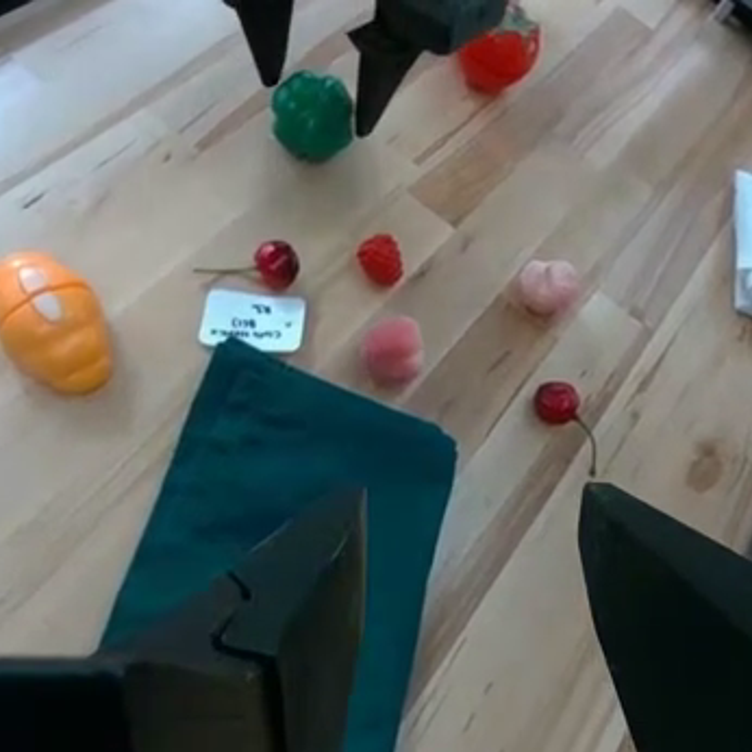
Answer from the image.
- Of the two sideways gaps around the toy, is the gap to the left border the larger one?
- no
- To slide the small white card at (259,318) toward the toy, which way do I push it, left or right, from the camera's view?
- left
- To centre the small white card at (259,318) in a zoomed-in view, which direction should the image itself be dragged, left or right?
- right
